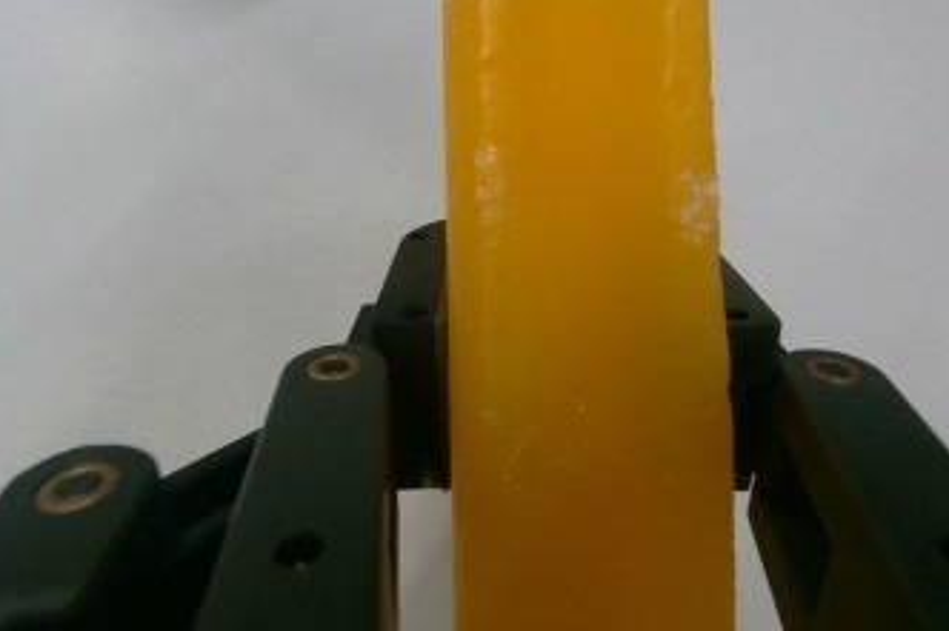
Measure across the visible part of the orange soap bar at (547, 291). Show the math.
Physical size ≈ 3.4 cm
Endpoints: (450, 294), (719, 288)
Size in pixels = sqrt((719 - 450)^2 + (294 - 288)^2) = 269 px
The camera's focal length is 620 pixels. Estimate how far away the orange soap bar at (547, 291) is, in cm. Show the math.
Distance = focal length * physical size / size in pixels = 620 * 3.4 / 269 = 7.8 cm
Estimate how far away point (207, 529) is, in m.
0.066
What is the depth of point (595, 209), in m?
0.076
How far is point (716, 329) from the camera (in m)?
0.077
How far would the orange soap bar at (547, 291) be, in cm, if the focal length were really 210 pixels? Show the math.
Distance = focal length * physical size / size in pixels = 210 * 3.4 / 269 = 2.7 cm
